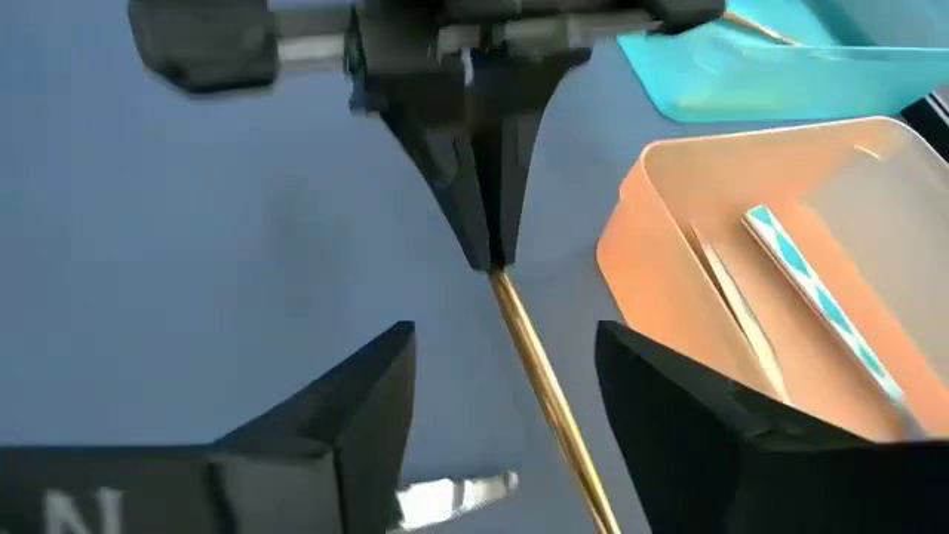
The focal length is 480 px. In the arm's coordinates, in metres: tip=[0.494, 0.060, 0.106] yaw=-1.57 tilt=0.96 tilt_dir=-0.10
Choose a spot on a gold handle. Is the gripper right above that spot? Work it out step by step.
Gold handle: at (506, 297)
Spot straight below the gripper: (459, 454)
Gap right in the image ~ 0.008 m
Gap up in the image ~ 0.041 m
Image right, in the arm's axes = (cos(yaw), sin(yaw)) = (cos(-1.57), sin(-1.57)) = (0.001, -1.000)
Image up, in the arm's axes = (-sin(yaw), cos(yaw)) = (1.000, 0.001)
Move = gap right * image right + gap up * image up = 0.008 * (0.001, -1.000) + 0.041 * (1.000, 0.001) = (0.041, -0.008) m
Target = tip + move = (0.494, 0.060) + (0.041, -0.008) = (0.535, 0.052) m
Length of the move = sqrt(0.041**2 + (-0.008)**2) = 0.042 m
Lined up (within 0.02 m)? 0.042 >= 0.02, so no
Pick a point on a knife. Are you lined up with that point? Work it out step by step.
Knife: at (433, 502)
Spot straight below the gripper: (459, 454)
Gap right in the image ~ -0.010 m
Gap up in the image ~ -0.018 m
Image right, in the arm's axes = (cos(yaw), sin(yaw)) = (cos(-1.57), sin(-1.57)) = (0.001, -1.000)
Image up, in the arm's axes = (-sin(yaw), cos(yaw)) = (1.000, 0.001)
Move = gap right * image right + gap up * image up = -0.010 * (0.001, -1.000) + (-0.018) * (1.000, 0.001) = (-0.018, 0.010) m
Target = tip + move = (0.494, 0.060) + (-0.018, 0.010) = (0.476, 0.070) m
Length of the move = sqrt((-0.018)**2 + 0.010**2) = 0.021 m
Lined up (within 0.02 m)? 0.021 >= 0.02, so no
